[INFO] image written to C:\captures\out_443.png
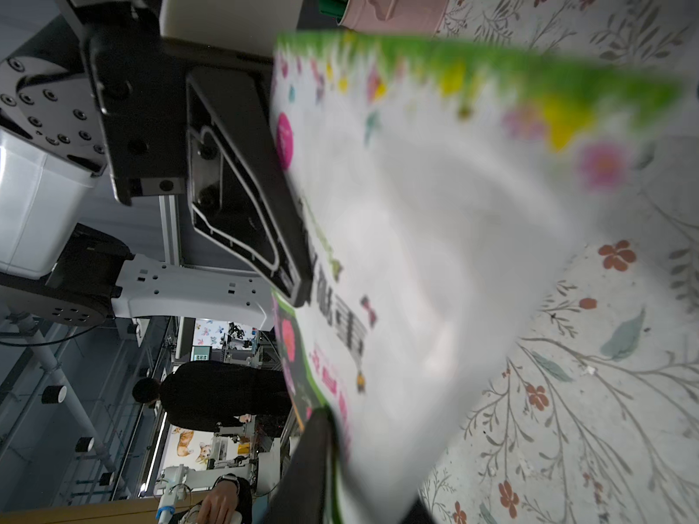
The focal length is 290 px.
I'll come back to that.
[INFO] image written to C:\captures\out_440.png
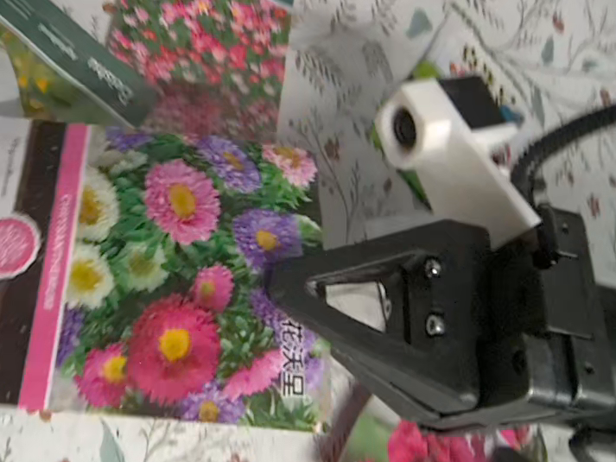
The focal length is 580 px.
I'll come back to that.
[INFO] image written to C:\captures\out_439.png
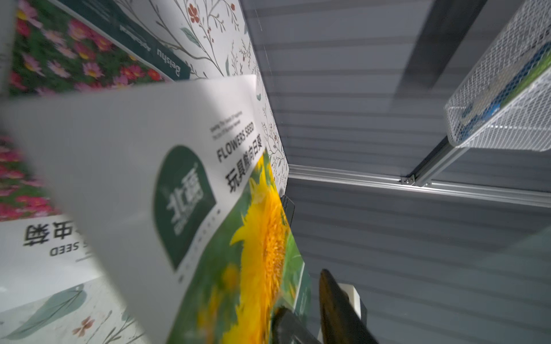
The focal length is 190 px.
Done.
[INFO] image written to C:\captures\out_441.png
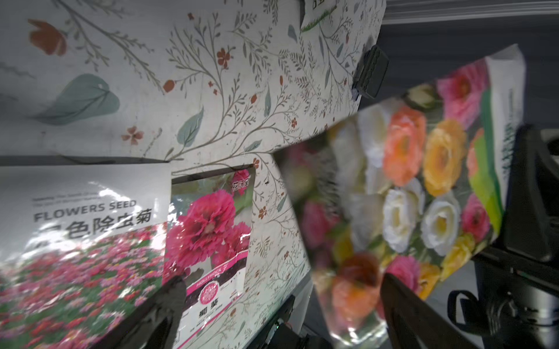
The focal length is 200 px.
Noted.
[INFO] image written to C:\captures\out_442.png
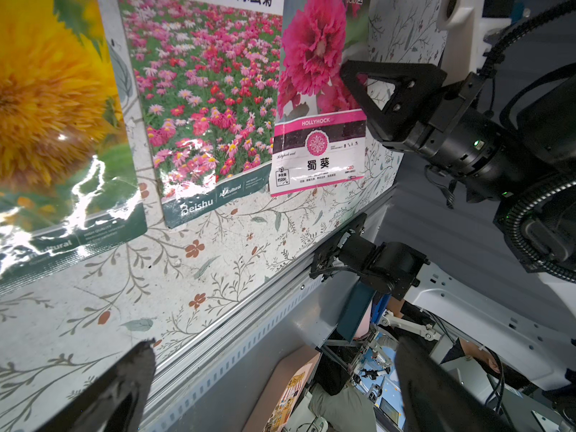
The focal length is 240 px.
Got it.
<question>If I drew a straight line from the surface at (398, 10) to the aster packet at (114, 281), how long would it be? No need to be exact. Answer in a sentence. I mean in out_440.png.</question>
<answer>The surface at (398, 10) and the aster packet at (114, 281) sit about 31 cm from each other.</answer>
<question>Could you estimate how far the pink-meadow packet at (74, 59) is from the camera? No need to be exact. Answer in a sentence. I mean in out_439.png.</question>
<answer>The pink-meadow packet at (74, 59) has a depth from the camera of 11 cm.</answer>
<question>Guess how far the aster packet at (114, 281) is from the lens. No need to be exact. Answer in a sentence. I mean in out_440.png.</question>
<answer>From the lens, the aster packet at (114, 281) is about 22 cm away.</answer>
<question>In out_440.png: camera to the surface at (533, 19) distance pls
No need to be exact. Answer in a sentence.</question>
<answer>Measured from the camera, the surface at (533, 19) is 53 cm away.</answer>
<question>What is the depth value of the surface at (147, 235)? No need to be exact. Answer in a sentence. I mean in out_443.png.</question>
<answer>Looking through the camera, the surface at (147, 235) is about 70 cm away.</answer>
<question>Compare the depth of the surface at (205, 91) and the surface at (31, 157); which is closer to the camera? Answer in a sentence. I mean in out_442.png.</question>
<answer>Looking at the surface at (205, 91) and the surface at (31, 157), the camera sits closer to the surface at (31, 157).</answer>
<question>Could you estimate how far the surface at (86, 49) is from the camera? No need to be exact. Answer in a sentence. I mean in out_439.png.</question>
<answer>From the lens, the surface at (86, 49) is about 12 cm away.</answer>
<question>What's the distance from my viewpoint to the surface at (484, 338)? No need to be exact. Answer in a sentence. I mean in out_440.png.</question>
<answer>The surface at (484, 338) sits 24 cm from the camera.</answer>
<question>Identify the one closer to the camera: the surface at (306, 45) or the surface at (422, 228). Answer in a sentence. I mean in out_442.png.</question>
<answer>Comparing the surface at (306, 45) and the surface at (422, 228), the smaller distance from the camera belongs to the surface at (306, 45).</answer>
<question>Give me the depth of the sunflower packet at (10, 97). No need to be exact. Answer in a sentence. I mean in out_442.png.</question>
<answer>Seen from the camera, the sunflower packet at (10, 97) lies at a depth of 9 cm.</answer>
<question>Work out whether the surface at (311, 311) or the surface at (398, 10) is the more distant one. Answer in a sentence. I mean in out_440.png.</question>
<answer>Comparing how far the surface at (311, 311) and the surface at (398, 10) are from the camera, the farther is the surface at (398, 10).</answer>
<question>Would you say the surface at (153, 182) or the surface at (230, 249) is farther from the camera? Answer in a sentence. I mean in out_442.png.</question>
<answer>As for the surface at (153, 182) and the surface at (230, 249), the farther away is the surface at (230, 249).</answer>
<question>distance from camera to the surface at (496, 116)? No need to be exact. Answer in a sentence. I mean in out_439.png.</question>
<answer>Along the camera's viewing axis, the surface at (496, 116) is 25 cm out.</answer>
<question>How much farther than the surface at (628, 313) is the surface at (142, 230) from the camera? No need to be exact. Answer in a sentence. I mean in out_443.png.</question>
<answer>Along the optical axis, the surface at (142, 230) is offset behind the surface at (628, 313) by 54 cm.</answer>
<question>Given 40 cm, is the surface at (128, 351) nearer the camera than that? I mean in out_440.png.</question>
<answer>yes</answer>
